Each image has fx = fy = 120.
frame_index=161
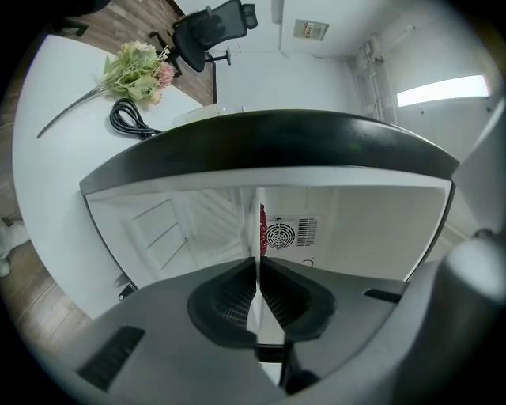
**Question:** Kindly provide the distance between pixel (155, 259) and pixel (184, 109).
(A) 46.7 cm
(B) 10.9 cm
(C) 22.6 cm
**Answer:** A

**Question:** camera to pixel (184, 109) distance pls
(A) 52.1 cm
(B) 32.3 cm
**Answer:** B

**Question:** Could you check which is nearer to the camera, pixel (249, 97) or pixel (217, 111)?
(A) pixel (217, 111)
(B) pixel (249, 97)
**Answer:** A

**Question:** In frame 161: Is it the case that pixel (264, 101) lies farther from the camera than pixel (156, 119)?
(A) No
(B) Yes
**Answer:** B

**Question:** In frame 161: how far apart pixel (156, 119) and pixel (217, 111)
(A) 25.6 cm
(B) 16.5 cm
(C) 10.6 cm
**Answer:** B

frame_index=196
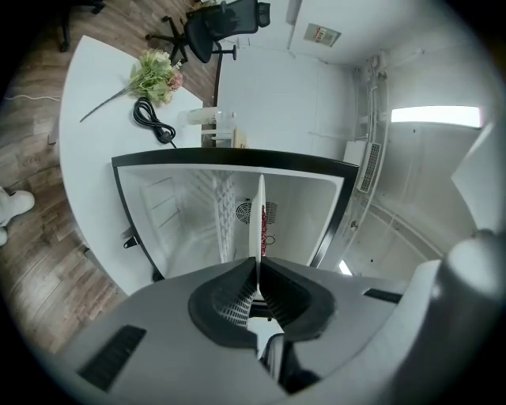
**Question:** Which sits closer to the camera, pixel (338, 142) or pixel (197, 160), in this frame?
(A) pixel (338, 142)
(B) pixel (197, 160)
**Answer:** B

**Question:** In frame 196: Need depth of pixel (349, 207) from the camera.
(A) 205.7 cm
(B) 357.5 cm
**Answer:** A

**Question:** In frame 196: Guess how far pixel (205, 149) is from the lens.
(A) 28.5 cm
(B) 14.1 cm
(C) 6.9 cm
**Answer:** B

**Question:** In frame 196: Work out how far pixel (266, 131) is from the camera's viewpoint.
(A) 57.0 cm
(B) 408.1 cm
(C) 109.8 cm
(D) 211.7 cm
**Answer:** D

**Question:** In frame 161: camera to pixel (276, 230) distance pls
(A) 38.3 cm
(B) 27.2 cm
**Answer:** B

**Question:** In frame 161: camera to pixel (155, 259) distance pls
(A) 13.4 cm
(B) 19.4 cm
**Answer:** B

